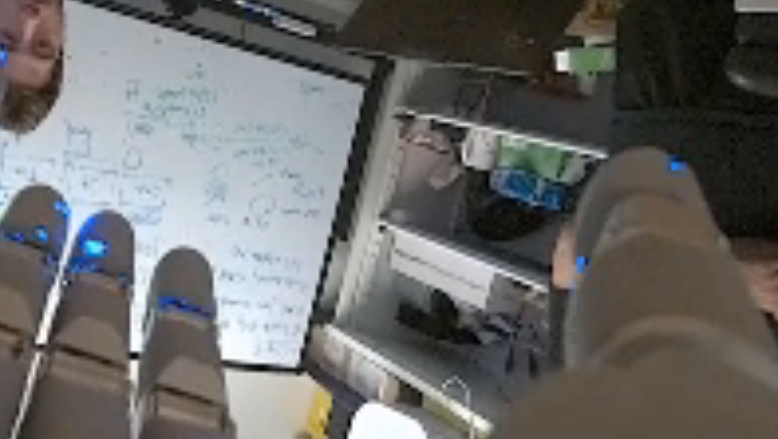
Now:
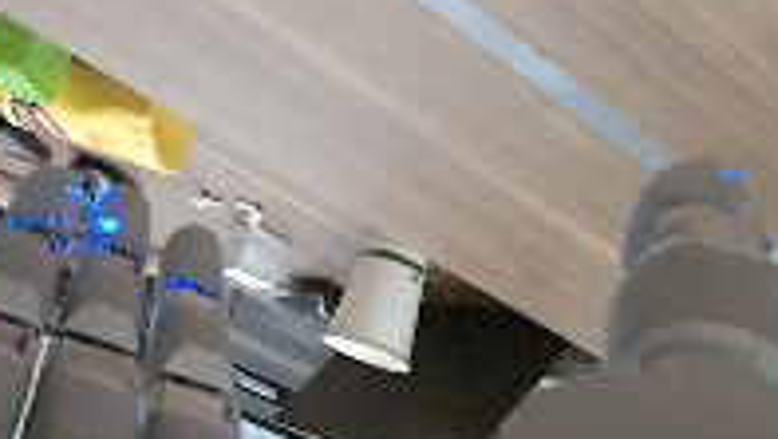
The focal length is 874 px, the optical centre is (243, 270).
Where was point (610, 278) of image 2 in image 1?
out of view
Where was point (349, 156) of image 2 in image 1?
out of view
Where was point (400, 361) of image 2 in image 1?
out of view
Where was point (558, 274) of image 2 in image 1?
out of view
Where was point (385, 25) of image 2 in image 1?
out of view
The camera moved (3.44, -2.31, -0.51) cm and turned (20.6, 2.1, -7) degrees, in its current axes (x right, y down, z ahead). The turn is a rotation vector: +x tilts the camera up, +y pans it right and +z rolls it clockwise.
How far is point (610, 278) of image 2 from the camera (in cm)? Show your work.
Same point in image 1: out of view, so can't triangulate
Depth by eye ≈ 56.1 cm
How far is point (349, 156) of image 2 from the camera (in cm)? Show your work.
Same point in image 1: out of view, so can't triangulate
Depth by eye ≈ 52.8 cm
